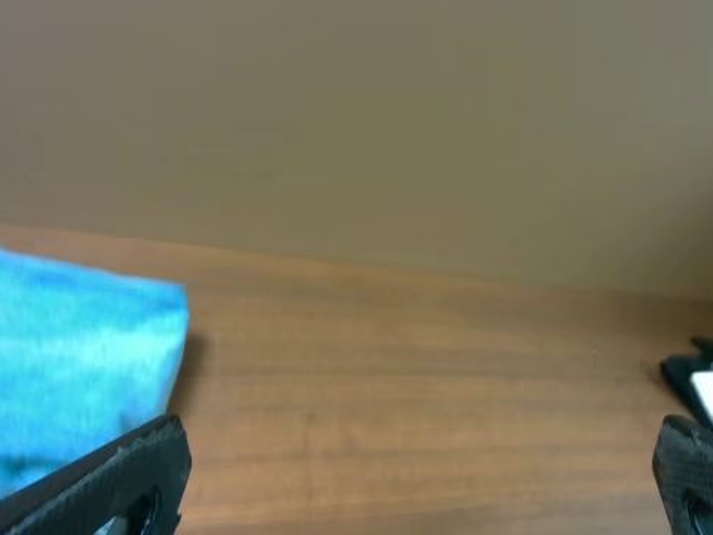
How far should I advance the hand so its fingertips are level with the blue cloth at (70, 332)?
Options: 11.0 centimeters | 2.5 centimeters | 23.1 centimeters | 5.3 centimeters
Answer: 23.1 centimeters
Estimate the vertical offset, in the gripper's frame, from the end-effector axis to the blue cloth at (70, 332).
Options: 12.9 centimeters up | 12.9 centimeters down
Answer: 12.9 centimeters down
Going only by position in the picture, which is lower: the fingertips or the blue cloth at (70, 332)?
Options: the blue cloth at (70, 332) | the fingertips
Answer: the fingertips
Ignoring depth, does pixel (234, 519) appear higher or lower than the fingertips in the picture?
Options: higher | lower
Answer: lower
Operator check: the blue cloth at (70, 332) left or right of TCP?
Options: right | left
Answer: left
